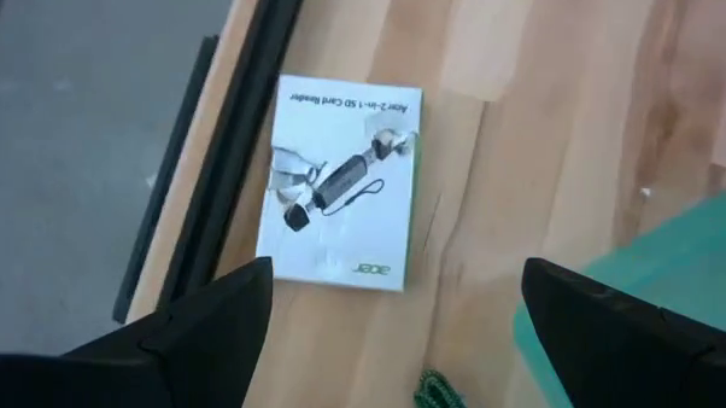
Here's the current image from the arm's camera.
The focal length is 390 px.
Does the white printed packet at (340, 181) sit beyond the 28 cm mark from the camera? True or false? False
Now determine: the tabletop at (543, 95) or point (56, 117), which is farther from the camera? Point (56, 117)
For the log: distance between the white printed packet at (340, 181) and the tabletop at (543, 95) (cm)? 13.6 cm
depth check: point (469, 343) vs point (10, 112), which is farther Point (10, 112)
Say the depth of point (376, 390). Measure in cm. 22.2 cm
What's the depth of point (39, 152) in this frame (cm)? 110.9 cm
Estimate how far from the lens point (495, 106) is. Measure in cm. 23.6 cm
